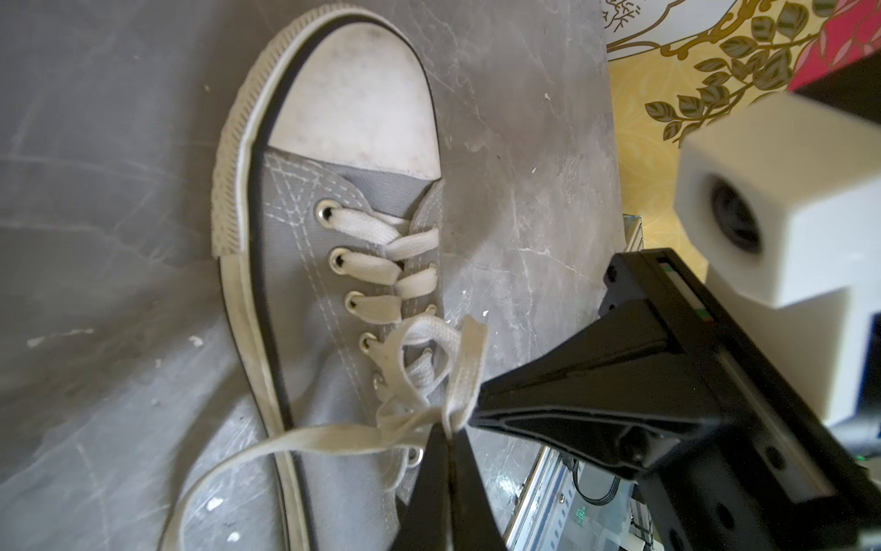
- Can I get the width of the white toe cap?
- 53 mm.
- Estimate the camera's range to the white toe cap.
- 102 mm.
